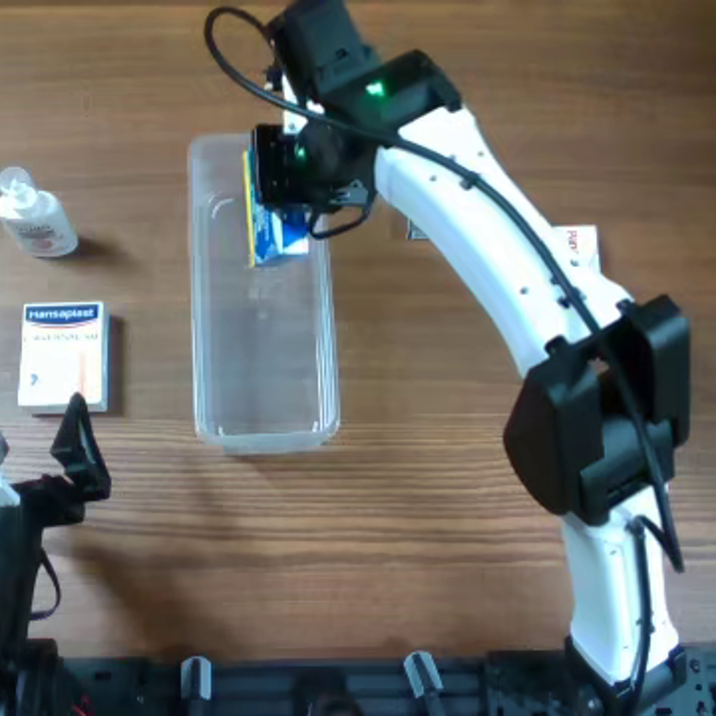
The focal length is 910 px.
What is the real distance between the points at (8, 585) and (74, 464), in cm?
11.5
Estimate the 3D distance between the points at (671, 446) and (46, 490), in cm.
43.5
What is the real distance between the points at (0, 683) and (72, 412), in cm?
21.2
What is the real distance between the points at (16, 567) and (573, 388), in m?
0.419
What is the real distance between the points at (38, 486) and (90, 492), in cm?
5.8
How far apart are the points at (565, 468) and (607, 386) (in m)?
0.068
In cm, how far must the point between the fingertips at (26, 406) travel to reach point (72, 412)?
6.1
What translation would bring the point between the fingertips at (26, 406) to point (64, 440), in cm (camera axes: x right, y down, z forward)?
4.9, 2.2, -6.9
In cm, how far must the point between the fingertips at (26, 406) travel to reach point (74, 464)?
9.5
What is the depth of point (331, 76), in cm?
63.2
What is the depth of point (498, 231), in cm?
52.7
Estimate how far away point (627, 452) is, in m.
0.529
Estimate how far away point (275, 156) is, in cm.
74.3
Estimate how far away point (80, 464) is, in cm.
70.4
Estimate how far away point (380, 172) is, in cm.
58.5
